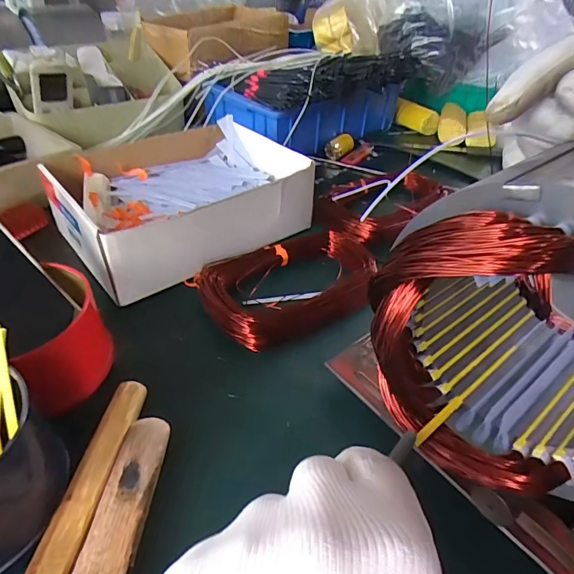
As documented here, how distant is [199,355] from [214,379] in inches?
1.06

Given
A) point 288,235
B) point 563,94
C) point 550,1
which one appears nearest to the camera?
point 563,94

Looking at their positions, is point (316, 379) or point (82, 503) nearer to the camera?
point (82, 503)

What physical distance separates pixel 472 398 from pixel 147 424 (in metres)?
0.204

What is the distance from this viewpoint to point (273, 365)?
34.3cm

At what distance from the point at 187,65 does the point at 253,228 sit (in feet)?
1.358

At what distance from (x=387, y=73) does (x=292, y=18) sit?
564 mm

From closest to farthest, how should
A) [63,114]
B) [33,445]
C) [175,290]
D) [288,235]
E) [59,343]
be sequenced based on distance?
[33,445]
[59,343]
[175,290]
[288,235]
[63,114]

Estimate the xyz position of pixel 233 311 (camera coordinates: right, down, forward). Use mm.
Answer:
(-45, 21, 355)

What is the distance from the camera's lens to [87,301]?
318 mm

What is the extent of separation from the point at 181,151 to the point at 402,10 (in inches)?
25.54

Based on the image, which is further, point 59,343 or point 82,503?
point 59,343

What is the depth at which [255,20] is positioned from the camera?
0.866 metres

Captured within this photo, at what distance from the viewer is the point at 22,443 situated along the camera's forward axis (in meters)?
0.228

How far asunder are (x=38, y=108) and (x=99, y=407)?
1.484 ft

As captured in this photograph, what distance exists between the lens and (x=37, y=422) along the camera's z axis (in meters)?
0.246

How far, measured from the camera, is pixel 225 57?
70.4cm

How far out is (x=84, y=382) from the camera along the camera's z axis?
0.987 feet

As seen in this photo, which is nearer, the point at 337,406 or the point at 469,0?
the point at 337,406

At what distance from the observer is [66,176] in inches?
17.68

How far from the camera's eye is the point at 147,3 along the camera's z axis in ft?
3.562

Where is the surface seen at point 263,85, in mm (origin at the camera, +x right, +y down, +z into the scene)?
(-35, -301, 623)

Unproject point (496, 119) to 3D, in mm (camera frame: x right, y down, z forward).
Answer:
(110, -87, 218)
